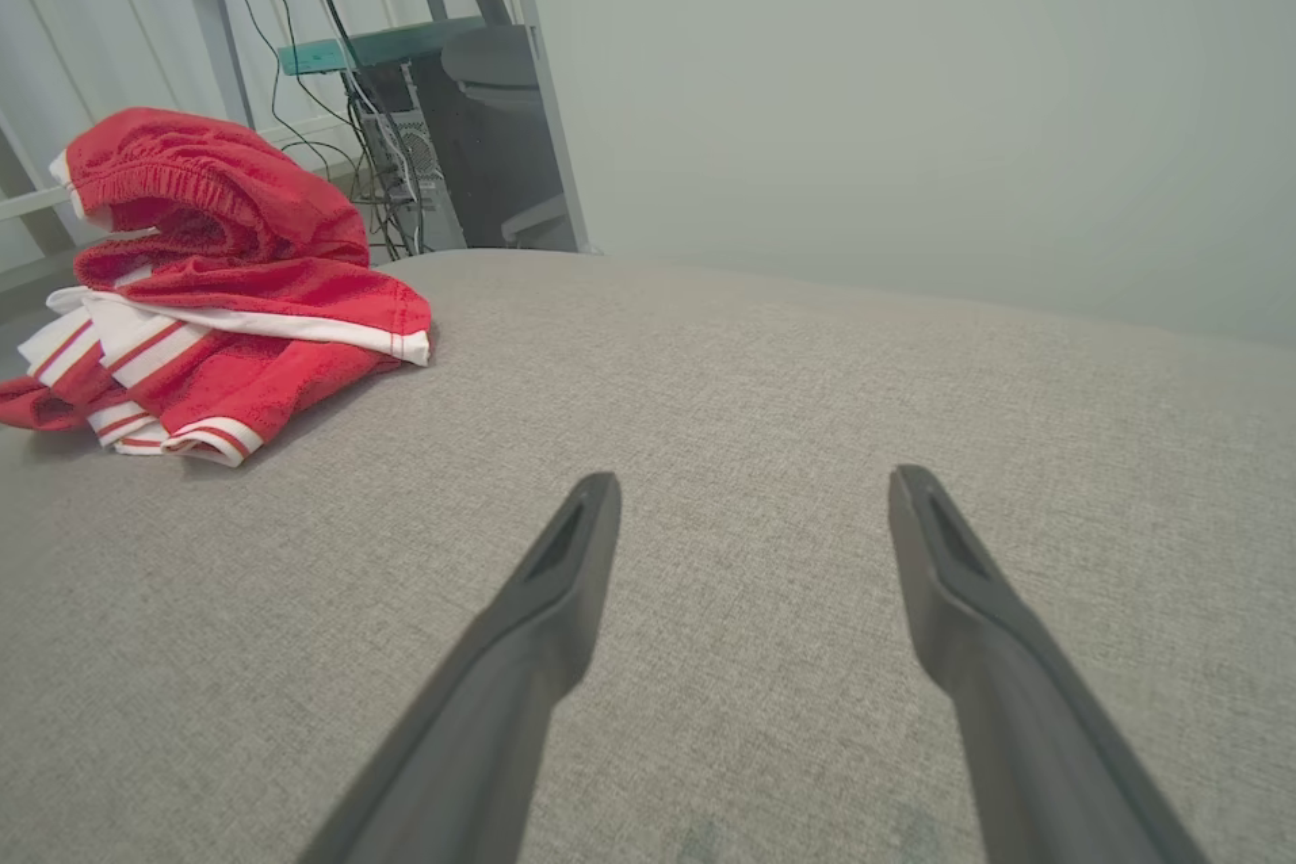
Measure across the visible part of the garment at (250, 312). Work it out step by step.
Real span: about 17.8 cm
Opposite edges: (74, 260), (423, 365)
Span in pixels = sqrt((423 - 74)^2 + (365 - 260)^2) = 364 px
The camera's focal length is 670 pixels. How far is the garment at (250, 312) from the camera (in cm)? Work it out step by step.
Distance = focal length * real span / span in pixels = 670 * 17.8 / 364 = 32.8 cm
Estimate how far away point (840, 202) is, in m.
0.660
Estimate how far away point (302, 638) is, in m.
0.214
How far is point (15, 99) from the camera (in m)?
1.345
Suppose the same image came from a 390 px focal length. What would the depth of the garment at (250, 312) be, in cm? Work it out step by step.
Distance = focal length * real span / span in pixels = 390 * 17.8 / 364 = 19.1 cm
